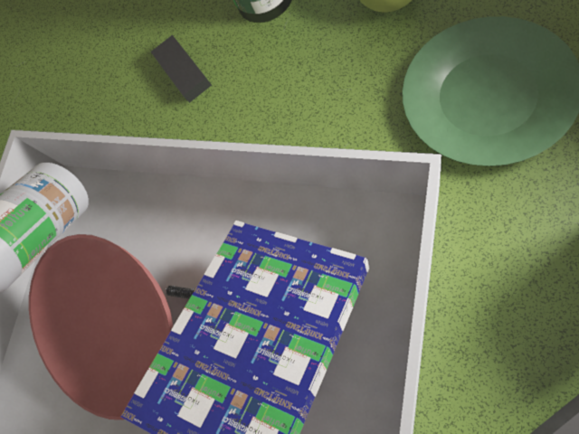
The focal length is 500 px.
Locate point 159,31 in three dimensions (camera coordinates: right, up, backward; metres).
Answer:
(-0.149, 0.214, -0.570)

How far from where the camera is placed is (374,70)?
18.99 inches

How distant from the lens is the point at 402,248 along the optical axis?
42.1cm

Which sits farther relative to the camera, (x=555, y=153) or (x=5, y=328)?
(x=5, y=328)

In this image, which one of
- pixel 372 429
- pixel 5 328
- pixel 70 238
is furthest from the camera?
pixel 5 328

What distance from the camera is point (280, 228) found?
0.456 metres

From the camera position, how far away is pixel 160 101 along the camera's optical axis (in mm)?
539

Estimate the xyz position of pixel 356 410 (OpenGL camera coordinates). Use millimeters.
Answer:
(53, -153, -393)

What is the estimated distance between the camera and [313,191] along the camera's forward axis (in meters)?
0.458

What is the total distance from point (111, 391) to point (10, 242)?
0.160m

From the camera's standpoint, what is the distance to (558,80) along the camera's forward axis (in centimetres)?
42.1

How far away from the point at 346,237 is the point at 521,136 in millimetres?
170

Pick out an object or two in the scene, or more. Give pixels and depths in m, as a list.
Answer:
- block [181, 69]: 0.525 m
- plate [493, 90]: 0.441 m
- bowl [97, 321]: 0.462 m

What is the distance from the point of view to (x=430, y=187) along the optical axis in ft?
1.171

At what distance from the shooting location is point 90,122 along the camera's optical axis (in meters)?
0.556

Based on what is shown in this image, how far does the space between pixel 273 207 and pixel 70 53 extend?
33.9 cm
